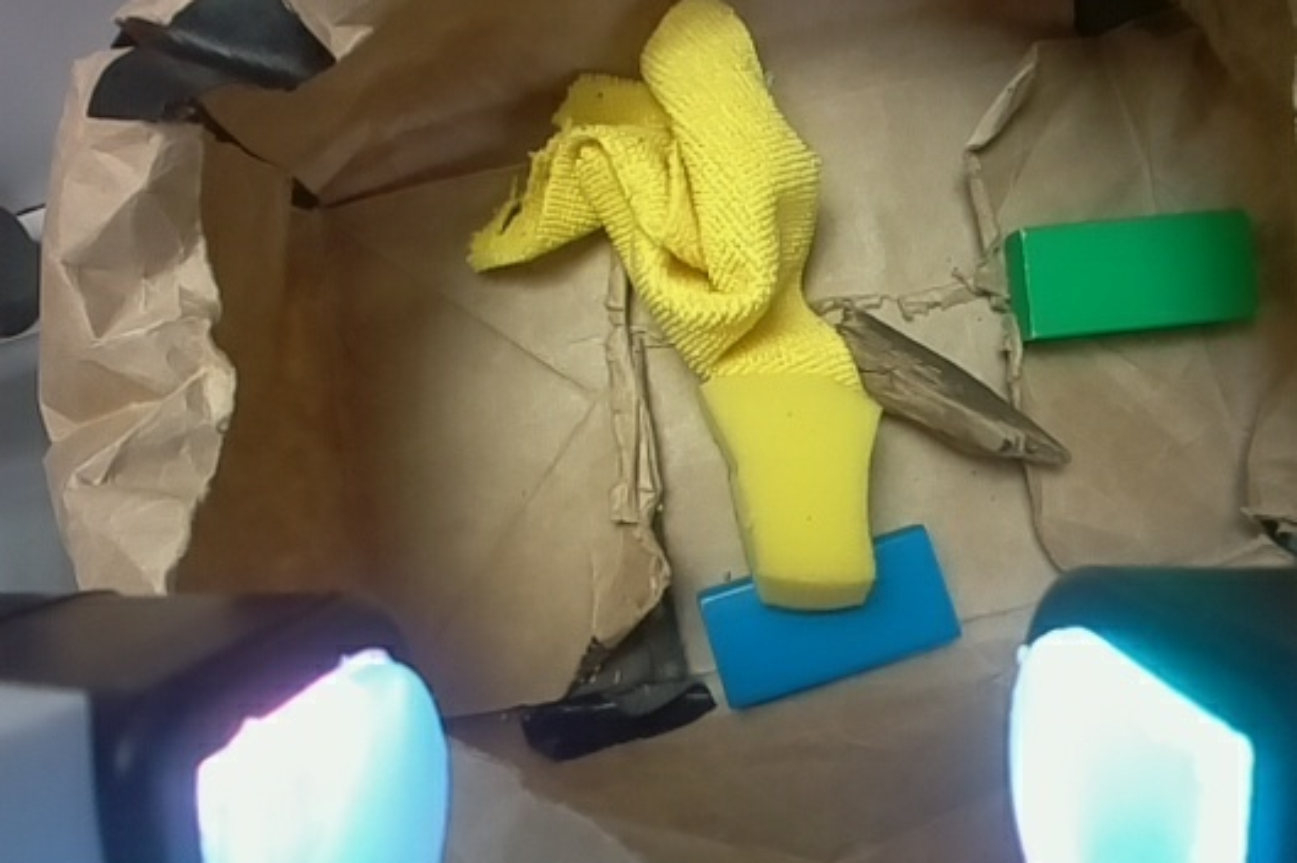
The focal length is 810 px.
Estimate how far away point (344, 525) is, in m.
0.229
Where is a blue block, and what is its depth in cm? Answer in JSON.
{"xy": [773, 650], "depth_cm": 19.9}
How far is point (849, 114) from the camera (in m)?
0.236
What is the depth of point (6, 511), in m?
0.291
